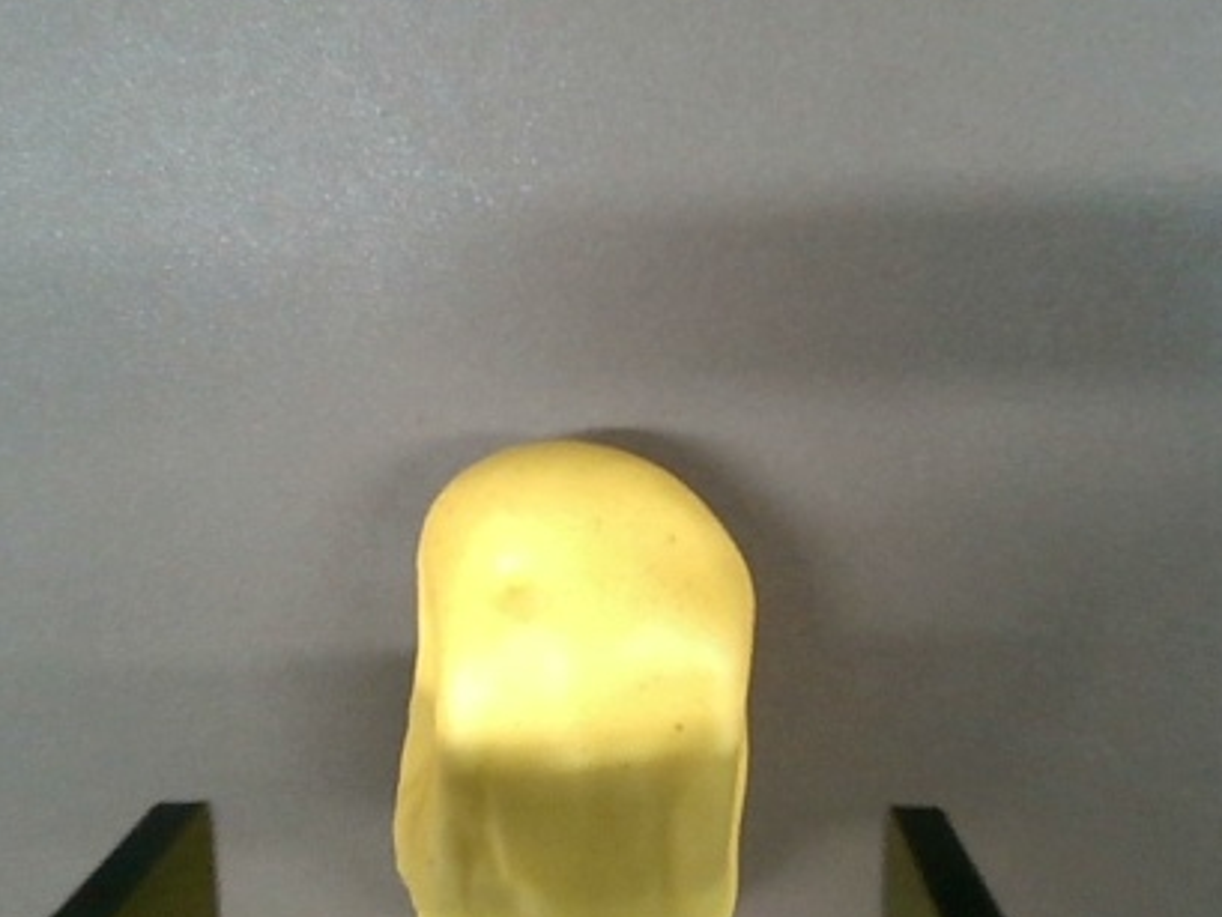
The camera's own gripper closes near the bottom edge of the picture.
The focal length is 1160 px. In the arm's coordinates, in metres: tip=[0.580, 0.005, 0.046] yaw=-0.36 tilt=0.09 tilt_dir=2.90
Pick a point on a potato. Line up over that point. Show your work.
Potato: at (575, 730)
Where the gripper would land: (553, 879)
Offset right in the image ≈ 0.004 m
Offset up in the image ≈ 0.023 m
Image right, in the arm's axes = (cos(yaw), sin(yaw)) = (cos(-0.36), sin(-0.36)) = (0.936, -0.352)
Image up, in the arm's axes = (-sin(yaw), cos(yaw)) = (0.352, 0.936)
Move = offset right * image right + offset up * image up = 0.004 * (0.936, -0.352) + 0.023 * (0.352, 0.936) = (0.012, 0.020) m
Target = tip + move = (0.580, 0.005) + (0.012, 0.020) = (0.592, 0.025) m
Length of the move = sqrt(0.012^2 + 0.020^2) = 0.023 m
Lined up to begin with (within 0.02 m)? 0.023 >= 0.02, so no
